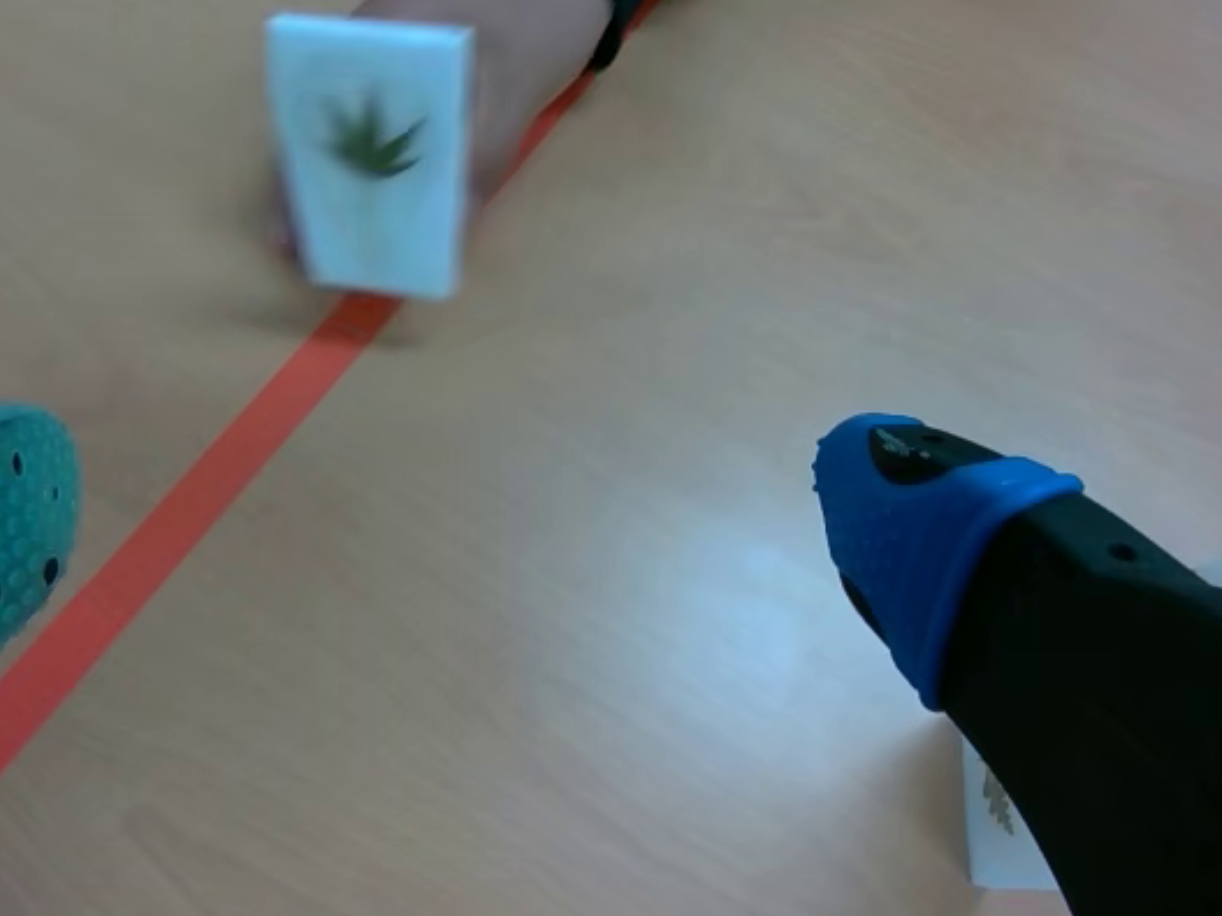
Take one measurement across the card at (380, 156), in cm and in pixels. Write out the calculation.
Real size ≈ 6.0 cm
Opposite edges: (280, 154), (468, 159)
Size in pixels = √((468 − 280)² + (159 − 154)²) = 188 px
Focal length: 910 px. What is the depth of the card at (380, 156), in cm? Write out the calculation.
Distance from the camera = focal length × real size ÷ size in pixels = 910 × 6.0 ÷ 188 = 29.0 cm
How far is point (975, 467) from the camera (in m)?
0.094
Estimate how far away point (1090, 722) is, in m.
0.077
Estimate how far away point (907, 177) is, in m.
0.410
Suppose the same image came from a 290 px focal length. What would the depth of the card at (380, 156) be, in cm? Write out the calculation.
Distance from the camera = focal length × real size ÷ size in pixels = 290 × 6.0 ÷ 188 = 9.3 cm
